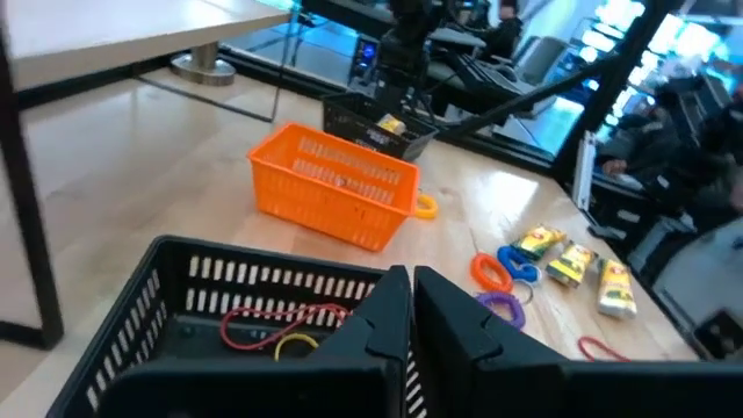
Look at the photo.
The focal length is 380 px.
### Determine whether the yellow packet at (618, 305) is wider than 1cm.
Yes.

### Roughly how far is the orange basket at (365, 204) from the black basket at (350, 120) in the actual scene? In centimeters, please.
23.8

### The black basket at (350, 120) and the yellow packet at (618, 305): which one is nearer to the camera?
yellow packet

